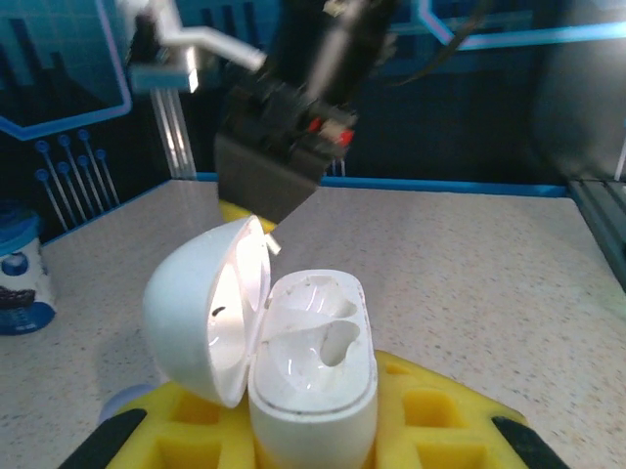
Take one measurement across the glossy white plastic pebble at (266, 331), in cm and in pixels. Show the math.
Physical size ≈ 4.0 cm
Endpoints: (172, 254), (376, 421)
Size in pixels = √((376 − 172)² + (421 − 254)²) = 264 px
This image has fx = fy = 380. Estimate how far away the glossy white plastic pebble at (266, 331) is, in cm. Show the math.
Depth = focal length × physical size ÷ size in pixels = 380 × 4.0 ÷ 264 = 5.8 cm
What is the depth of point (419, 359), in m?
0.29
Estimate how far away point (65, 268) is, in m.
0.48
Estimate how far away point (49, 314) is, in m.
0.38
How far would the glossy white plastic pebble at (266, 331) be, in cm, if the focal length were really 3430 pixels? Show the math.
Depth = focal length × physical size ÷ size in pixels = 3430 × 4.0 ÷ 264 = 52.0 cm
